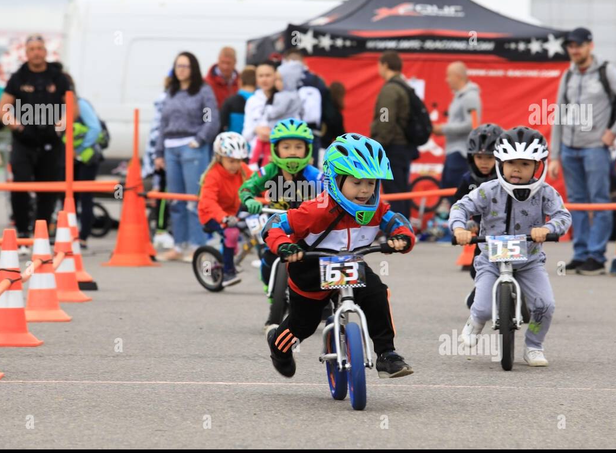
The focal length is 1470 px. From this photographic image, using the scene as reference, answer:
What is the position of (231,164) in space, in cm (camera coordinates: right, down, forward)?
(-65, -53, 1260)

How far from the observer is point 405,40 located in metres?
21.6

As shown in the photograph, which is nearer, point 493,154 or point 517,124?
point 493,154

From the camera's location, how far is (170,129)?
16531 mm

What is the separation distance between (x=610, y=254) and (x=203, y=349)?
11.5m

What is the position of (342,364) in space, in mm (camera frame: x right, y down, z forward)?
(166, 669, 7173)

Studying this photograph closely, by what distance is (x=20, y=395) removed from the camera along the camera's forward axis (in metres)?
7.42

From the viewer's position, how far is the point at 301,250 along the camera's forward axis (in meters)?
7.16

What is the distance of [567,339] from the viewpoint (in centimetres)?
1030

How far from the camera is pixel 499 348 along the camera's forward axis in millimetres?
9146

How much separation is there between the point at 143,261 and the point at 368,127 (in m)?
6.70

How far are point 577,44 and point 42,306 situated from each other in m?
6.98

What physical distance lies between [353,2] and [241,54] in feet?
7.95

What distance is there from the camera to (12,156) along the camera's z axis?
16.6 meters

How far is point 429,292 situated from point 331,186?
6.46m

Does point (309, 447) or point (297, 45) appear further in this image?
point (297, 45)

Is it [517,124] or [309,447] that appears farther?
[517,124]

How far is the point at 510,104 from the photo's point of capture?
22345 millimetres

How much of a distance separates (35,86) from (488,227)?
860 cm

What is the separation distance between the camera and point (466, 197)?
9.23m

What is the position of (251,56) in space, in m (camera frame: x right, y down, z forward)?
(-0.85, -2.56, 22.29)

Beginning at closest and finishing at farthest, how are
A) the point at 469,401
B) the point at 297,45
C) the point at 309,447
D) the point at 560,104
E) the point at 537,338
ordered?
the point at 309,447
the point at 469,401
the point at 537,338
the point at 560,104
the point at 297,45

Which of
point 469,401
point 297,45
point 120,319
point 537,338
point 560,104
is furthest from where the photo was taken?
point 297,45
